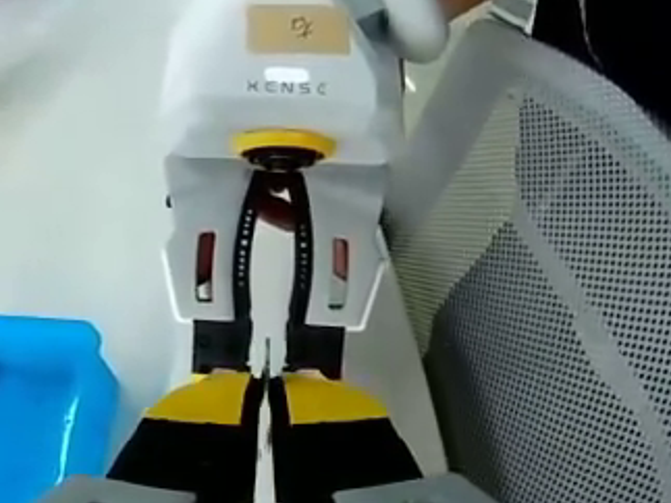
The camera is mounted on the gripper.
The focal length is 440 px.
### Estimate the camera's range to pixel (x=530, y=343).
Approximately 0.227 meters.

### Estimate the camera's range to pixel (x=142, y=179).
Approximately 0.355 meters.

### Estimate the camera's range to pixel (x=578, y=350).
Approximately 0.196 meters.

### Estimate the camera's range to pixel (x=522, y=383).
Approximately 0.221 meters.

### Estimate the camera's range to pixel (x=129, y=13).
Approximately 0.726 meters.

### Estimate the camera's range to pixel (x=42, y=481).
Approximately 0.175 meters.

